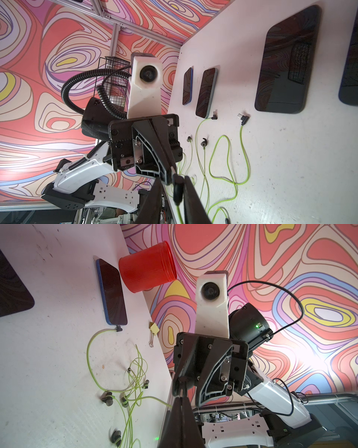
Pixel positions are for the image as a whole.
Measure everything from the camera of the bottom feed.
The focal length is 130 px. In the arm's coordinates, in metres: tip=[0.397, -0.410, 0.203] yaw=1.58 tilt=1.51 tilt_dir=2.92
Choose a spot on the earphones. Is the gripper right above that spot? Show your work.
Earphones: at (107, 399)
Spot straight below the gripper: (6, 427)
Error right in the image ~ 0.103 m
Error up in the image ~ 0.068 m
Image right, in the arm's axes = (cos(yaw), sin(yaw)) = (cos(1.58), sin(1.58)) = (-0.009, 1.000)
Image up, in the arm's axes = (-sin(yaw), cos(yaw)) = (-1.000, -0.009)
Move = error right * image right + error up * image up = 0.103 * (-0.009, 1.000) + 0.068 * (-1.000, -0.009) = (-0.069, 0.102) m
Target = tip + move = (0.397, -0.410) + (-0.069, 0.102) = (0.328, -0.308) m
Distance to move = sqrt((-0.069)**2 + 0.102**2) = 0.123 m
Lined up (within 0.02 m)? 0.123 >= 0.02, so no
